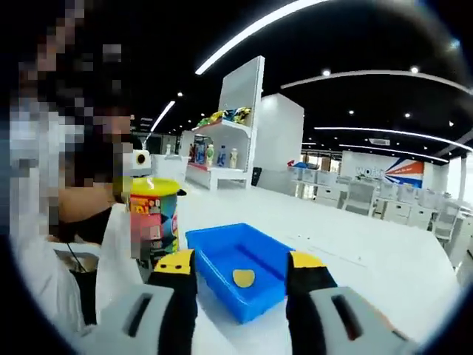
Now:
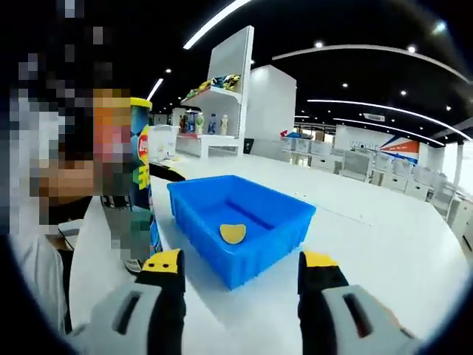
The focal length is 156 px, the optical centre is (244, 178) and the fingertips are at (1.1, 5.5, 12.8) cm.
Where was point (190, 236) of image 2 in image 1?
[206, 278]
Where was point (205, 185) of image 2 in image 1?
[219, 233]
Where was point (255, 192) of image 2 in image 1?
[264, 242]
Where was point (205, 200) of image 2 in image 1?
[218, 245]
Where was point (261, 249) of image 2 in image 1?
[268, 295]
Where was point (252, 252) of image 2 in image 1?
[261, 297]
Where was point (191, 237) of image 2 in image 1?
[207, 279]
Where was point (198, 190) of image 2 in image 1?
[212, 237]
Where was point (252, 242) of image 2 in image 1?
[261, 288]
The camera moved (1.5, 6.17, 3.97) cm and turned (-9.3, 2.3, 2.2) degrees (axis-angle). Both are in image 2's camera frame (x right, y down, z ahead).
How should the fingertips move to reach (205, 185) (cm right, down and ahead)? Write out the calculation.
In image 1: (219, 233)
Lens distortion: too large to triangulate
Estimated depth: about 33.8 cm
Right of the camera: about -8.6 cm
Down from the camera: about 1.6 cm
Offset = (right, down, depth) - fingertips = (-8.6, 1.6, 33.8) - (1.1, 5.5, 12.8) = (-9.7, -3.9, 21.0) cm
Between the fingers? no
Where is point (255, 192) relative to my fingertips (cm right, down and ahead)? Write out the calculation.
In image 1: (264, 242)
Lens distortion: too large to triangulate
Estimated depth: about 32.3 cm
Right of the camera = (x - centre x) * depth / focal length = (255 - 244) * 32.3 / 156 = 2.3 cm
Down from the camera = (y - centre y) * depth / focal length = (192 - 178) * 32.3 / 156 = 2.9 cm
Offset = (right, down, depth) - fingertips = (2.3, 2.9, 32.3) - (1.1, 5.5, 12.8) = (1.2, -2.6, 19.5) cm
Between the fingers? no
